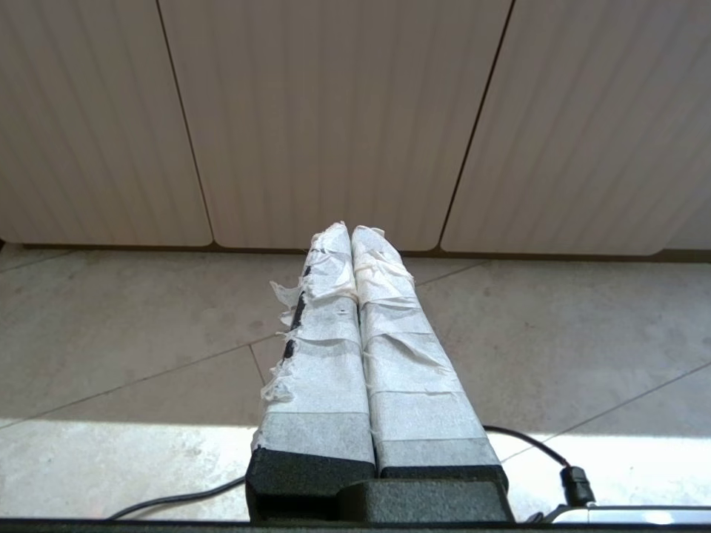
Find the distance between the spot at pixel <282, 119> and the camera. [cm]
68.0 centimeters
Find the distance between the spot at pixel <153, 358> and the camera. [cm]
78.9 centimeters
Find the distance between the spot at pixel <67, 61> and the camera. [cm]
59.2 centimeters
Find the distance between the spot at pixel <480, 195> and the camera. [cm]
81.8 centimeters
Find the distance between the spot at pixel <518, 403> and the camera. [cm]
79.5 centimeters
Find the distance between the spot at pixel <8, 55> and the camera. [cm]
58.0 centimeters
